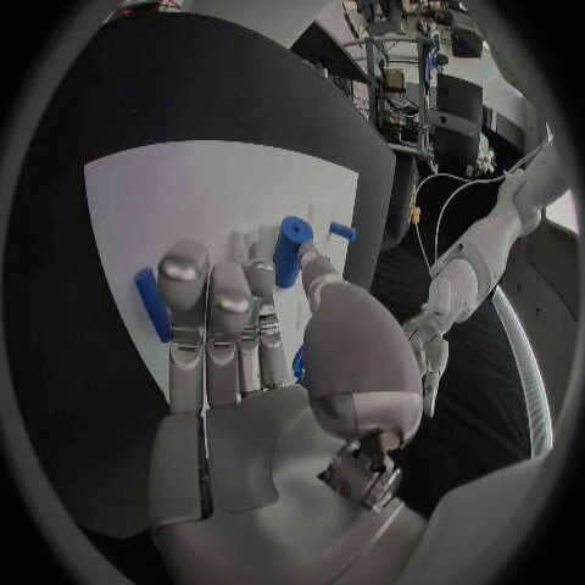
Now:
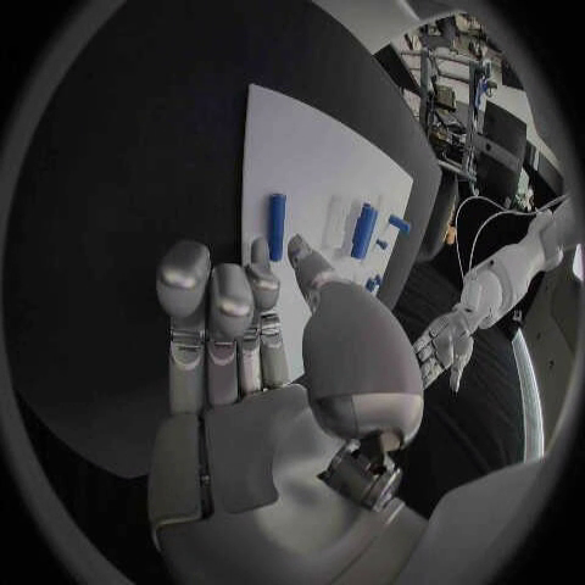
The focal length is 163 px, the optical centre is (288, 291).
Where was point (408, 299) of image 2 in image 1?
[382, 285]
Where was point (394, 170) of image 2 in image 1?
[328, 169]
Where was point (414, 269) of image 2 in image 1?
[383, 256]
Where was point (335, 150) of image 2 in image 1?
[223, 178]
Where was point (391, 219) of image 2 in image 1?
[333, 228]
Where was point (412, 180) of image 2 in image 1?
[357, 176]
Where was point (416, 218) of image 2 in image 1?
[368, 215]
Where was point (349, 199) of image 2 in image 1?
[261, 228]
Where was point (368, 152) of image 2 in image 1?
[281, 161]
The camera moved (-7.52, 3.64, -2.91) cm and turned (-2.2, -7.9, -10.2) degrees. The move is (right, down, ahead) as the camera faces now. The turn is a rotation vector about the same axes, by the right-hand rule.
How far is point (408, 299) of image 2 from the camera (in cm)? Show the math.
In image 1: (382, 285)
Lens distortion: too large to triangulate
Estimated depth ~ 142.3 cm
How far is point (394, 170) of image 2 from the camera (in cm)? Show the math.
In image 1: (328, 169)
Lens distortion: too large to triangulate
Estimated depth ~ 22.2 cm
